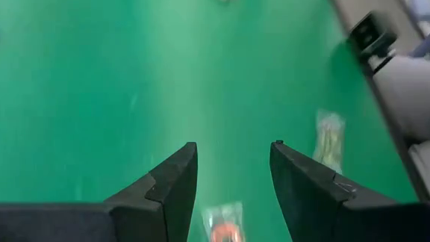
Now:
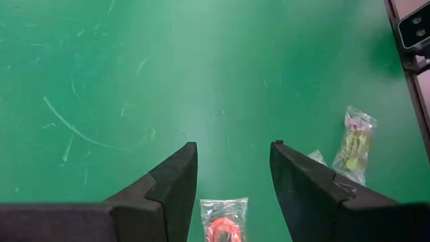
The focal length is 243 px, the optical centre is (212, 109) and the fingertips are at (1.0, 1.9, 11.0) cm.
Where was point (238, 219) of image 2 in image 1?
[236, 223]
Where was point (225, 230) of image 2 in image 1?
[226, 235]
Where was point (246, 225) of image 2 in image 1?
[244, 228]
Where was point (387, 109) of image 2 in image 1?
[351, 108]
